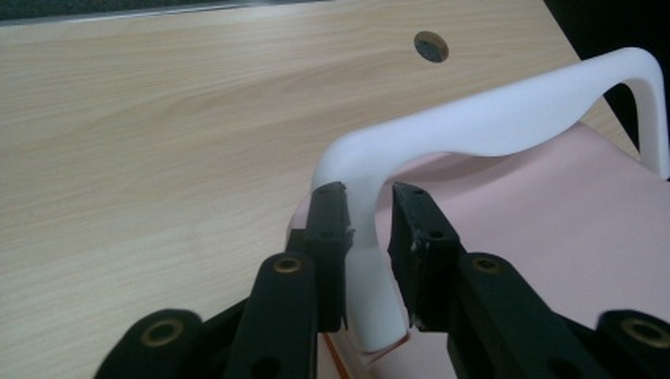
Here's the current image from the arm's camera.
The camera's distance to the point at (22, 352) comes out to 24 centimeters.
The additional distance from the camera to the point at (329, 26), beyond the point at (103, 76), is 9 centimeters.
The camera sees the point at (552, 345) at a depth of 5 centimeters.
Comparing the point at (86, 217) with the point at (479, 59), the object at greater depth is the point at (479, 59).
